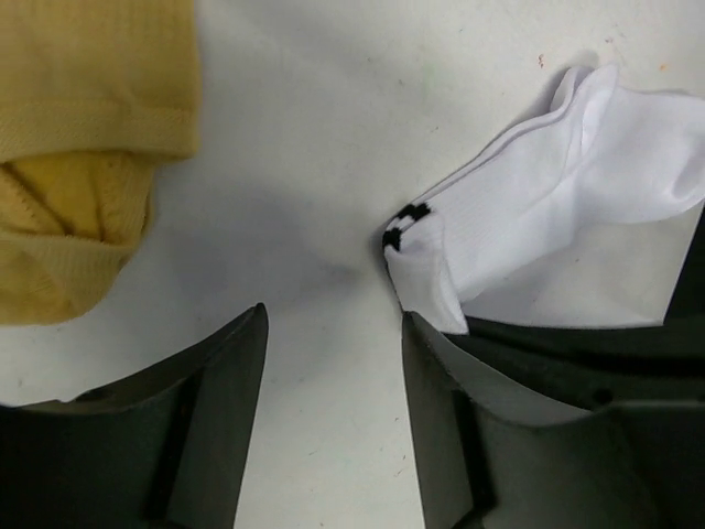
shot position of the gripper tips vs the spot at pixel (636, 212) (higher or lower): lower
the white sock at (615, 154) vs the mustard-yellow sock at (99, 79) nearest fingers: the mustard-yellow sock
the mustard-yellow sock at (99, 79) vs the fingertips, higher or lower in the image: higher
